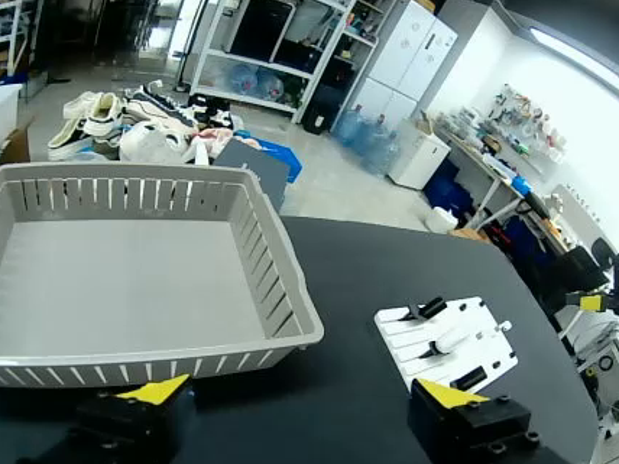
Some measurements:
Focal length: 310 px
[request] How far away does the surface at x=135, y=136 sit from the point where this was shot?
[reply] ~68 cm
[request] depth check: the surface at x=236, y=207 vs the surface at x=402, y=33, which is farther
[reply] the surface at x=402, y=33
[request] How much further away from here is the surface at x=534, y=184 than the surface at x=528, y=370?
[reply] ~216 cm
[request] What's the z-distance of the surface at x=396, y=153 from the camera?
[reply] ~291 cm
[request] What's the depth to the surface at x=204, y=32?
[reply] ~259 cm
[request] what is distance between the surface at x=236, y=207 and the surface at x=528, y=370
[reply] ~62 cm
